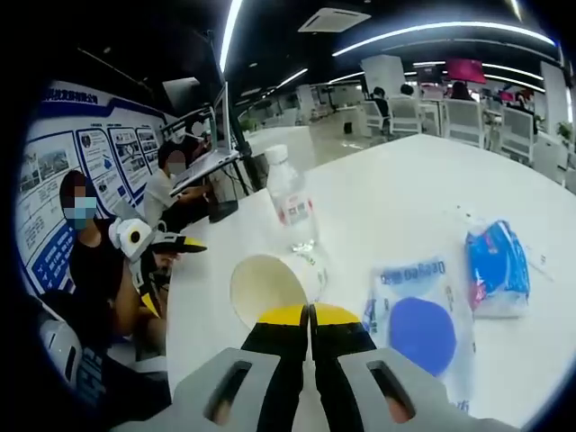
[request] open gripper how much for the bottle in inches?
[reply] 1.9 inches.
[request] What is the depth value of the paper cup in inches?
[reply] 5.3 inches.
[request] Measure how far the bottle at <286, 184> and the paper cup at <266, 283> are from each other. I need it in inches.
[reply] 6.1 inches.
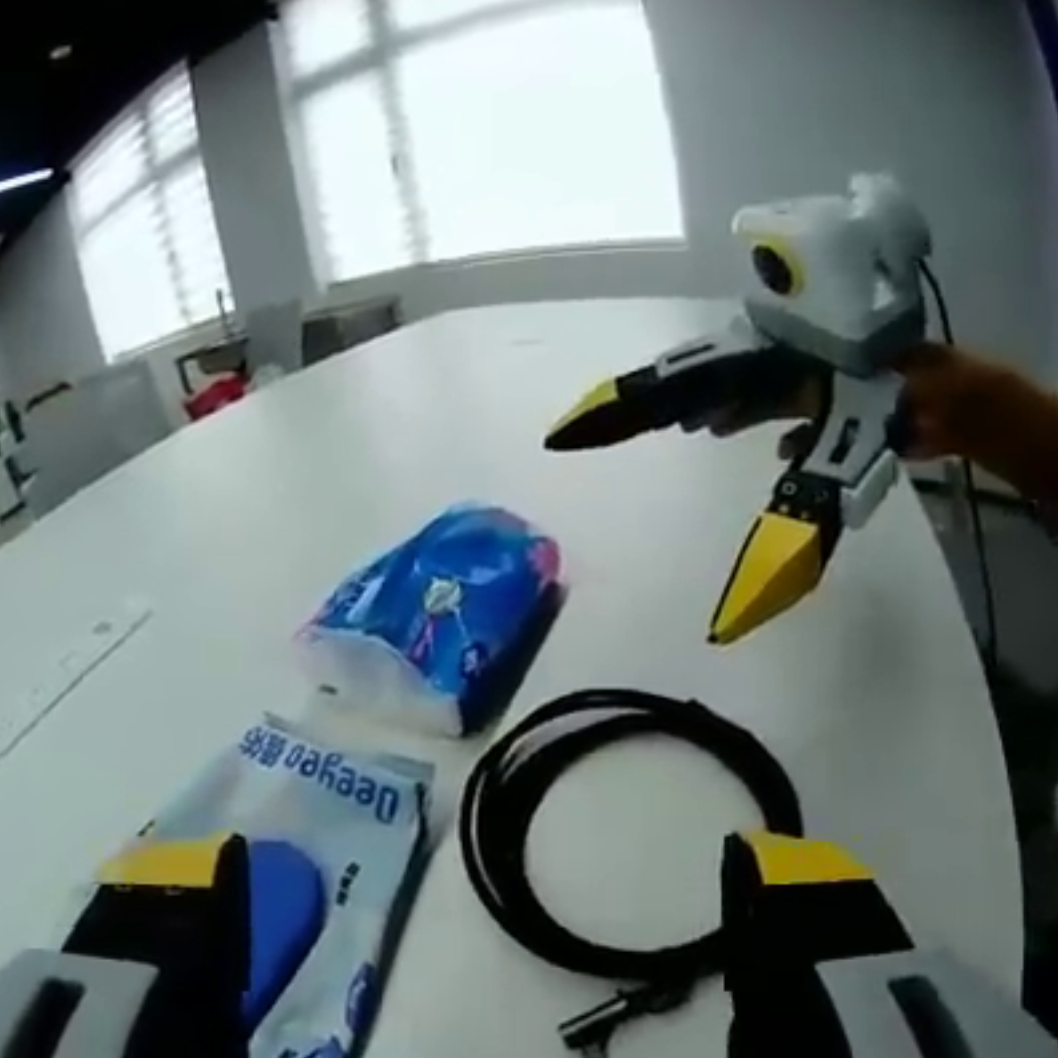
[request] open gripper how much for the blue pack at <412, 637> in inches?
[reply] 3.2 inches.
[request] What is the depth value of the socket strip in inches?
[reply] 15.2 inches.
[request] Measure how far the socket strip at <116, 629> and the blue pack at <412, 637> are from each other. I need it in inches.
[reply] 11.8 inches.
